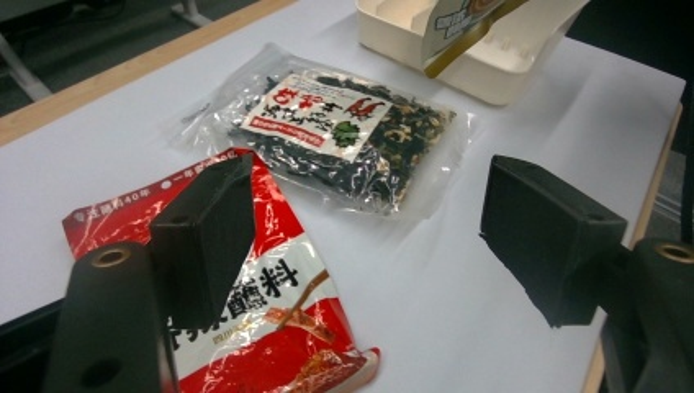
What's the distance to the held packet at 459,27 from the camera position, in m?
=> ~0.275 m.
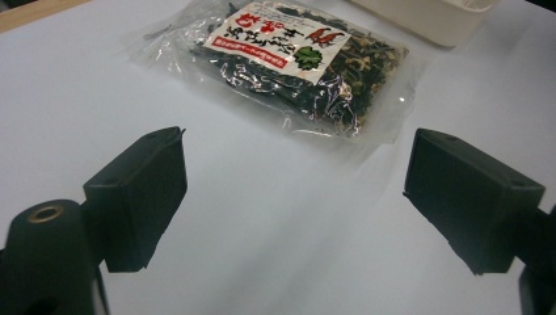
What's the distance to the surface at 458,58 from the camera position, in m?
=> ~0.335 m.
